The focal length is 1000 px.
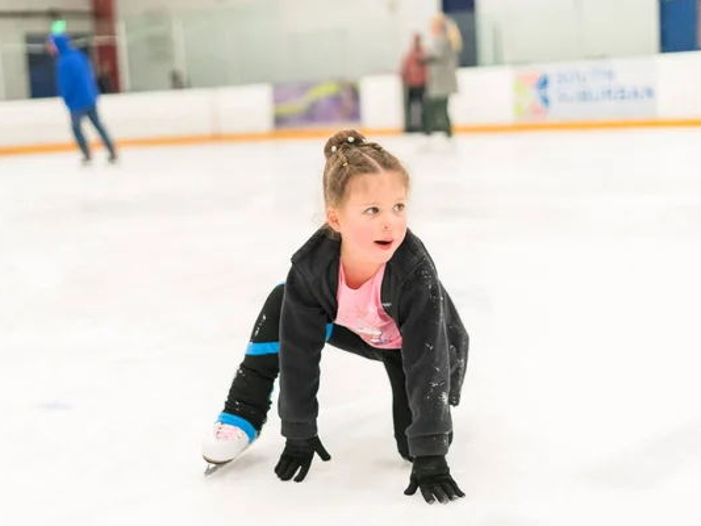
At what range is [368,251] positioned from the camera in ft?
4.63

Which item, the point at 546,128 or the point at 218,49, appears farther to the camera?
the point at 218,49

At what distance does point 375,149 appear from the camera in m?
1.43

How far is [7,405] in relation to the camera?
2001 millimetres

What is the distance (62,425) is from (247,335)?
29.0 inches

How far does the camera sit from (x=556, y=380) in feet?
6.60

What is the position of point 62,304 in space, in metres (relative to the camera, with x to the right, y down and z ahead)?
(-0.88, 0.13, 3.05)

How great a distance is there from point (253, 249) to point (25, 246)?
46.1 inches

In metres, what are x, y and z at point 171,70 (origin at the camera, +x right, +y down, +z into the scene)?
(-2.46, -2.65, 13.72)

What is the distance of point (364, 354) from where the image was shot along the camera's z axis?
5.44ft

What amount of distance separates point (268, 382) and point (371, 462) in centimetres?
21

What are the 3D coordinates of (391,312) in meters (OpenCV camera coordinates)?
(0.06, 0.07, 1.47)

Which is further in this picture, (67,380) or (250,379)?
(67,380)

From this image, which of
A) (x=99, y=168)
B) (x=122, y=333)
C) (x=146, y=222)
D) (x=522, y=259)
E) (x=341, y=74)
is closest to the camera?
(x=122, y=333)

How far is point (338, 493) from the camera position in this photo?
1.48 m

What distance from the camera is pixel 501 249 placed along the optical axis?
3648 millimetres

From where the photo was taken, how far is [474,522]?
4.45 feet

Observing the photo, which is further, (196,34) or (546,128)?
(196,34)

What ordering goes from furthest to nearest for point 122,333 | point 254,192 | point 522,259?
point 254,192 > point 522,259 > point 122,333

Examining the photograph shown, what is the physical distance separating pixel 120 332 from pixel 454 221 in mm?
2167

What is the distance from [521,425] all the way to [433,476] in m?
0.36

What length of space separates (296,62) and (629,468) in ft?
40.9

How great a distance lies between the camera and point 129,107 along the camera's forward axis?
13562 millimetres
